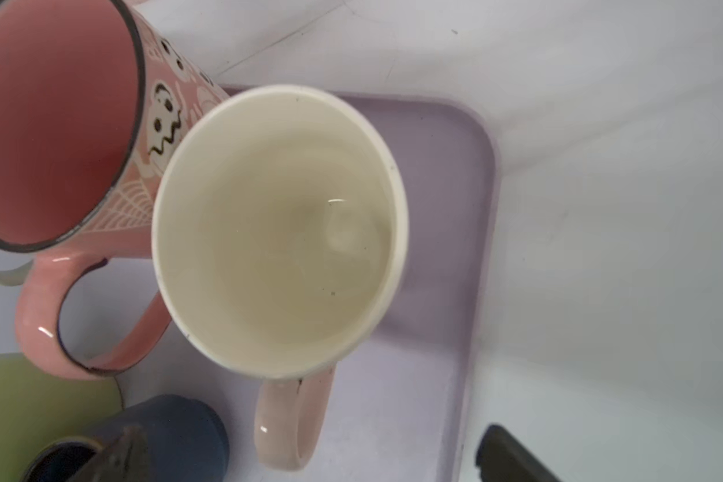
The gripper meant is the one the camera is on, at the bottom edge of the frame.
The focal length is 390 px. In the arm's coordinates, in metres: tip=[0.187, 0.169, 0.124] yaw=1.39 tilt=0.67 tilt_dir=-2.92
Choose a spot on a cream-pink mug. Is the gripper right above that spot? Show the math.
Cream-pink mug: at (25, 186)
Spot straight below the gripper: (369, 362)
Error right in the image ≈ -0.117 m
Error up in the image ≈ 0.072 m
Image right, in the arm's axes = (cos(yaw), sin(yaw)) = (cos(1.39), sin(1.39)) = (0.180, 0.984)
Image up, in the arm's axes = (-sin(yaw), cos(yaw)) = (-0.984, 0.180)
Move = error right × image right + error up × image up = -0.117 × (0.180, 0.984) + 0.072 × (-0.984, 0.180) = (-0.092, -0.102) m
New position = tip + move = (0.187, 0.169) + (-0.092, -0.102) = (0.095, 0.067) m
Distance to move = √((-0.092)² + (-0.102)²) = 0.137 m
Lined up (within 0.02 m)? 0.137 ≥ 0.02, so no
